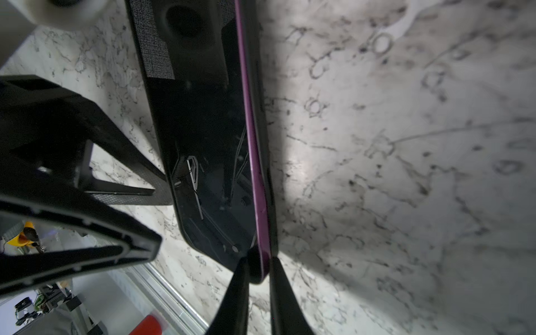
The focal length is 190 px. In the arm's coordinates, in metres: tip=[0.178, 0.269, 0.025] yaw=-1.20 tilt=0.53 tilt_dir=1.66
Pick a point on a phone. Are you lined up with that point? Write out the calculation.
Phone: pixel (229, 198)
Where the gripper would land: (261, 264)
Gap right in the image ≈ -0.023 m
Gap up in the image ≈ 0.027 m
Image right, in the arm's axes = (cos(yaw), sin(yaw)) = (cos(-1.20), sin(-1.20)) = (0.362, -0.932)
Image up, in the arm's axes = (-sin(yaw), cos(yaw)) = (0.932, 0.362)
Move = gap right × image right + gap up × image up = -0.023 × (0.362, -0.932) + 0.027 × (0.932, 0.362) = (0.017, 0.031) m
Goal = tip + move = (0.178, 0.269) + (0.017, 0.031) = (0.195, 0.300) m
Length of the move = √(0.017² + 0.031²) = 0.035 m
Lined up (within 0.02 m)? 0.035 ≥ 0.02, so no
